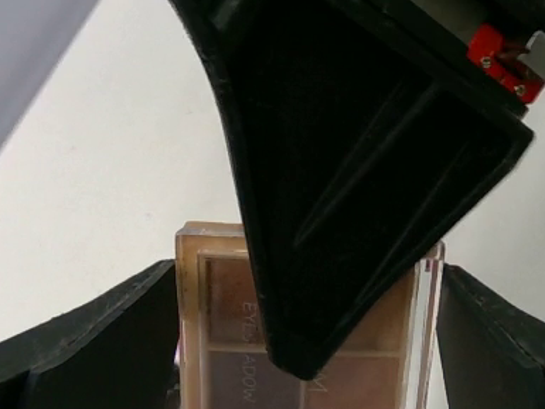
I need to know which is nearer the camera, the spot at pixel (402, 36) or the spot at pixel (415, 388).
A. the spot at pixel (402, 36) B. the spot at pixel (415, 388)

A. the spot at pixel (402, 36)

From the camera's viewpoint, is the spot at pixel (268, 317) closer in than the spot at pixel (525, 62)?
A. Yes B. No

B. No

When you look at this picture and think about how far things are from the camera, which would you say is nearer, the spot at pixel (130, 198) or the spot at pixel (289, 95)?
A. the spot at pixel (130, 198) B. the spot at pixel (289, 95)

B. the spot at pixel (289, 95)

